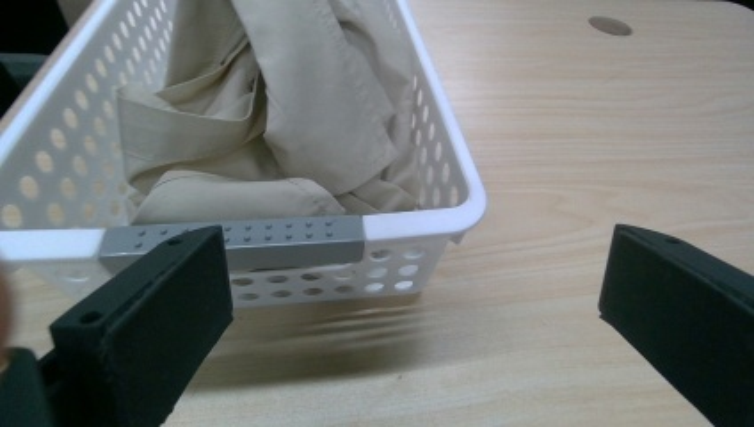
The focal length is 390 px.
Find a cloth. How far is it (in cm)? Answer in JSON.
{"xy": [272, 125], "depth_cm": 13.7}
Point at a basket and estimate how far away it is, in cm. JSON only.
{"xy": [303, 260], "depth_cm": 12.8}
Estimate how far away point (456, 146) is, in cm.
15.8
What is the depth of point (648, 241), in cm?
7.7
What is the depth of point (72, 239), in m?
0.115
